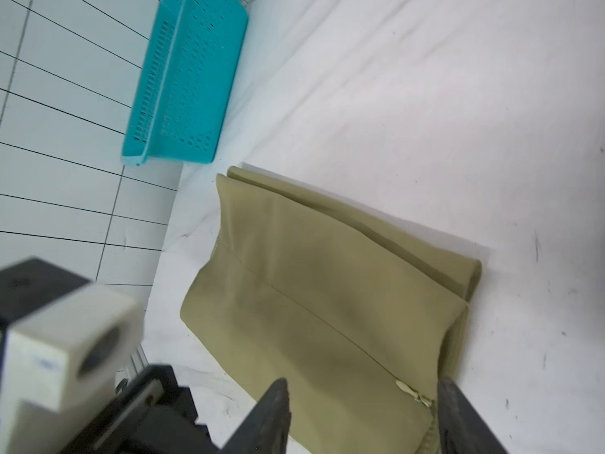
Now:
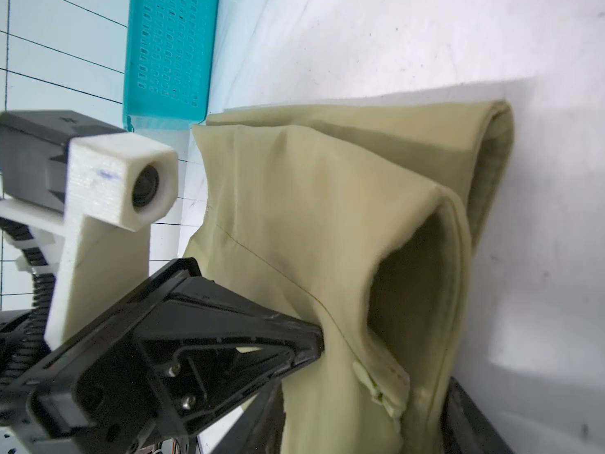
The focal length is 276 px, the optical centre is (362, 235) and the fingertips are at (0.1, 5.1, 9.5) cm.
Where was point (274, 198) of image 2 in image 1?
[320, 268]
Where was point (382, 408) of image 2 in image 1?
[422, 403]
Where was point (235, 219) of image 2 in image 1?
[269, 268]
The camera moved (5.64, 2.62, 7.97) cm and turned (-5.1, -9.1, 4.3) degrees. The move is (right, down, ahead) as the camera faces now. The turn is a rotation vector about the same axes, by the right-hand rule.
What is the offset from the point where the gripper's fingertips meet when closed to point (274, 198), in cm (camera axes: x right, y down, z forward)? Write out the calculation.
Match in image 1: (320, 268)
Lens distortion: small
Without the rotation = (320, 268) rotated by (5.1, 9.1, -4.3) degrees = (366, 244)
Disparity in x = 366 - 274 = 92 px
Pixels from centre = 366 - 362 = 4 px
Depth = (focal length · move right - pixels from centre · move ahead) / disparity = (276 · 5.64 - 4 · 7.97) / 92 = (1556.64 - 31.88) / 92 = 1524.76 / 92 = 16.6 cm
Right of the camera = (x - centre x) · depth / focal length = (274 - 362) · 16.6 / 276 = -5.3 cm
Down from the camera = (y - centre y) · depth / focal length = (198 - 235) · 16.6 / 276 = -2.2 cm
From the fingertips = (right, down, depth) - fingertips = (-5.3, -2.2, 16.6) - (0.1, 5.1, 9.5) = (-5.4, -7.3, 7.1) cm
Between the fingers? no
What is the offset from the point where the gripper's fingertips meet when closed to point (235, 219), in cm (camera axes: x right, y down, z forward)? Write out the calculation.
Match in image 1: (269, 268)
Lens distortion: small
Without the rotation = (269, 268) rotated by (5.1, 9.1, -4.3) degrees = (318, 247)
Disparity in x = 318 - 235 = 83 px
Pixels from centre = 318 - 362 = -44 px
Depth = (focal length · move right - pixels from centre · move ahead) / disparity = (276 · 5.64 - (-44) · 7.97) / 83 = (1556.64 - (-350.68)) / 83 = 1907.32 / 83 = 23.0 cm
Right of the camera = (x - centre x) · depth / focal length = (235 - 362) · 23.0 / 276 = -10.6 cm
Down from the camera = (y - centre y) · depth / focal length = (219 - 235) · 23.0 / 276 = -1.3 cm
From the fingertips = (right, down, depth) - fingertips = (-10.6, -1.3, 23.0) - (0.1, 5.1, 9.5) = (-10.7, -6.4, 13.5) cm
Between the fingers? no
